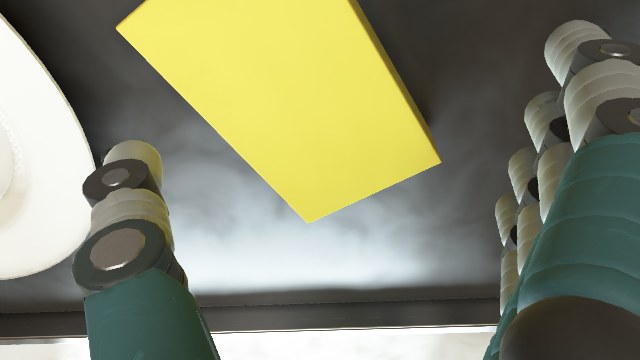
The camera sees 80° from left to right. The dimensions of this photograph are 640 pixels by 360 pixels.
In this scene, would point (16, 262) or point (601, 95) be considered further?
point (16, 262)

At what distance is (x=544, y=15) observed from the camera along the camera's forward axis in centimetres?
17.2

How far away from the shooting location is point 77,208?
228 mm

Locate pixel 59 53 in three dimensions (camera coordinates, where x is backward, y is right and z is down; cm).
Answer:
(-18.5, -12.5, -6.1)

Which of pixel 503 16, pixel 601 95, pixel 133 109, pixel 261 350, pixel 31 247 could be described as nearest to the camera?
pixel 601 95

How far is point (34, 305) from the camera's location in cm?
32.8

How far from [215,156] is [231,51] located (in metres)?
0.08

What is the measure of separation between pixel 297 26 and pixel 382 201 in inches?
5.20

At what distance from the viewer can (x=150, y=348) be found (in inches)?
3.00

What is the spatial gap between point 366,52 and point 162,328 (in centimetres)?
12.0

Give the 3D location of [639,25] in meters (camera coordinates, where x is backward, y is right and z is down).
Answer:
(-0.174, 0.144, -0.070)

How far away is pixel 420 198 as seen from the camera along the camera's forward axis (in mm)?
244

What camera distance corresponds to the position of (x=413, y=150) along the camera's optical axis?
183mm

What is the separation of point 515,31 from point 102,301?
191mm

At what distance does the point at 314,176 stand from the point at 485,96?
0.10 metres

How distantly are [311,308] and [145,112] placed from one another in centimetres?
20.2

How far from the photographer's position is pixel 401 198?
244 mm

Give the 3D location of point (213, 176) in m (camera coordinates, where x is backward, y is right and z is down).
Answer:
(-0.234, -0.065, -0.002)

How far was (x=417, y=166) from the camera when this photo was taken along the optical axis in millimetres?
189

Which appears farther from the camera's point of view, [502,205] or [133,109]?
[133,109]

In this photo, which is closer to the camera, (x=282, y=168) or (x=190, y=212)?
(x=282, y=168)

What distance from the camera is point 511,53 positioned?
183 millimetres

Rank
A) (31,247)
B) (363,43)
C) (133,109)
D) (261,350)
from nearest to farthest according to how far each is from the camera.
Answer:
(363,43)
(133,109)
(31,247)
(261,350)
